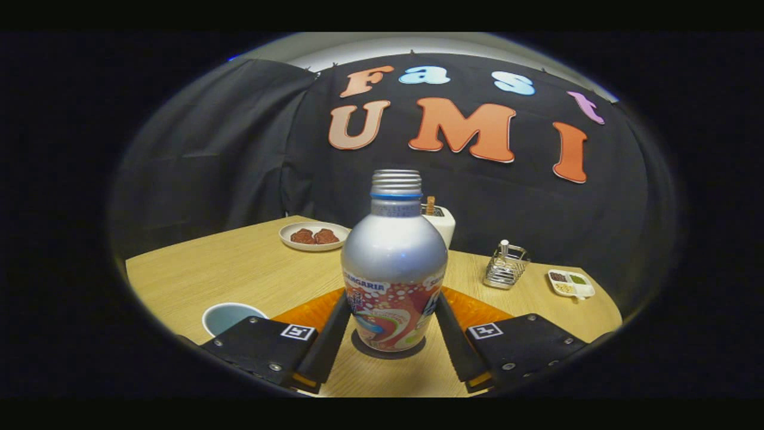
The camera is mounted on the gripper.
Input: check: width of the bottle < 10 centimetres?
Output: yes
Input: Range to the bottle in cm? Reply in plain English.
Output: Its depth is about 9.5 centimetres.
